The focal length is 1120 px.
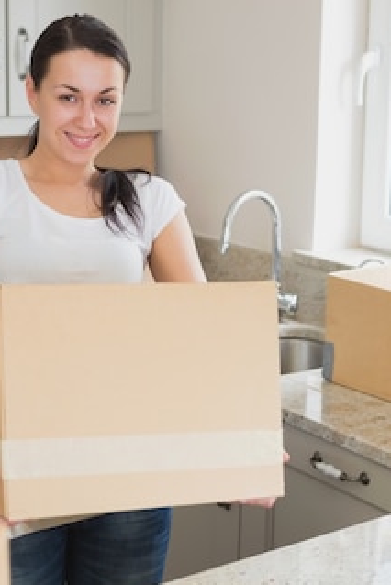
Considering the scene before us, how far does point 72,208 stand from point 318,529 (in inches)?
32.1

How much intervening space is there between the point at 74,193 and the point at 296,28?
1.37m

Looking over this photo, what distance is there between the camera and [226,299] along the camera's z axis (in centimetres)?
143

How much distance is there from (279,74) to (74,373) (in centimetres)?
180

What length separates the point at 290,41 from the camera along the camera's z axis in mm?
2950

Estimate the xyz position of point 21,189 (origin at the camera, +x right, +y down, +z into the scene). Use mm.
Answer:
(-264, -156, 1694)

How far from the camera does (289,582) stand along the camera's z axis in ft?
4.58

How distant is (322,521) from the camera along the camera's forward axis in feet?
6.95

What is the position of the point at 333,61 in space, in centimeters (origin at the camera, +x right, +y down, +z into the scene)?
(35, -59, 289)

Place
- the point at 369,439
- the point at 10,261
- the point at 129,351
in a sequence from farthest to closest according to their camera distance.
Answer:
the point at 369,439 → the point at 10,261 → the point at 129,351

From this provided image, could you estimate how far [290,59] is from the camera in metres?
2.96

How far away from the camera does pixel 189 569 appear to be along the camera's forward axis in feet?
8.06

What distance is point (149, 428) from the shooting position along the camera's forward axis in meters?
1.42

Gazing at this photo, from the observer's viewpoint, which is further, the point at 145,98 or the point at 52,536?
the point at 145,98

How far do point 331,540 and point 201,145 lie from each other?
195 cm

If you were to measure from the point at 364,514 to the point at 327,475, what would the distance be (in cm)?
10

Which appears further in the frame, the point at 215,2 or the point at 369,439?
the point at 215,2

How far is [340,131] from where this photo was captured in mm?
2948

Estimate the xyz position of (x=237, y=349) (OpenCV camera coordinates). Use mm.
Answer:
(54, 73, 1443)

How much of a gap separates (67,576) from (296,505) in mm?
560

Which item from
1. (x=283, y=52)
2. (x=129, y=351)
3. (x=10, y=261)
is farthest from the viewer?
(x=283, y=52)

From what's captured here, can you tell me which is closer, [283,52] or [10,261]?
[10,261]

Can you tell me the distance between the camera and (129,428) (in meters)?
1.41
